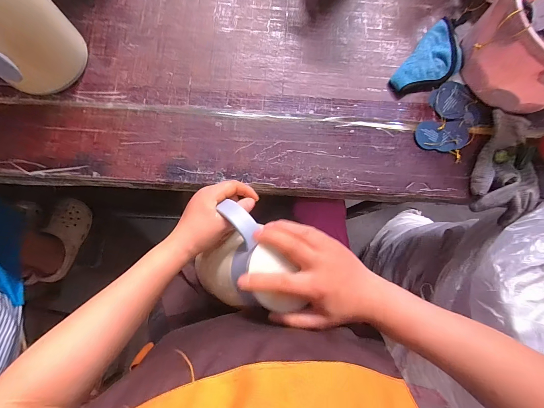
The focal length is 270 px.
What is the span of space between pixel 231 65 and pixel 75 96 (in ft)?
0.875

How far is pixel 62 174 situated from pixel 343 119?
47.3cm

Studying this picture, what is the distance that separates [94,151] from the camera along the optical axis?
0.439 metres

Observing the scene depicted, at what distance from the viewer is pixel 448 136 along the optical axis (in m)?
0.477

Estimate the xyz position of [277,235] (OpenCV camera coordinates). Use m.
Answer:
(0.005, 0.034, 0.287)

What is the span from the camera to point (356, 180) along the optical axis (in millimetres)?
461

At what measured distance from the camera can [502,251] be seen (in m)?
0.398

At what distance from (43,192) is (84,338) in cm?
100.7

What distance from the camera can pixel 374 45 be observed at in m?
0.502

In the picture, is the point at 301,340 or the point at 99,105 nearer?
the point at 301,340

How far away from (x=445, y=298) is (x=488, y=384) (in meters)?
0.302

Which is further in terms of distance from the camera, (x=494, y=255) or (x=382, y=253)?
(x=382, y=253)

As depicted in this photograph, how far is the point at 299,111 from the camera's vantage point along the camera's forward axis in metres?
0.472

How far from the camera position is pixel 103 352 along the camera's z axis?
10.54 inches

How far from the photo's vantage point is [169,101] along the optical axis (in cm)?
46.3

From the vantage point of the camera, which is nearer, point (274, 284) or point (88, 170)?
point (274, 284)

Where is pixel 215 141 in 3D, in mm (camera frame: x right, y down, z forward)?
(-95, -106, 454)

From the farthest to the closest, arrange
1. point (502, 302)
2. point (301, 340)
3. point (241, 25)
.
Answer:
1. point (241, 25)
2. point (502, 302)
3. point (301, 340)

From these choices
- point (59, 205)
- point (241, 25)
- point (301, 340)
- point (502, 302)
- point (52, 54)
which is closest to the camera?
point (301, 340)

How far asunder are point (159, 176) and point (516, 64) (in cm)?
58.5

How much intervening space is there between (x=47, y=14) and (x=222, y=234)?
1.329 ft

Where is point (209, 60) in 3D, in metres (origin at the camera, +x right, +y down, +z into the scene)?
(-0.110, -0.253, 0.477)

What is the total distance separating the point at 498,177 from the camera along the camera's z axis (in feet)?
1.479
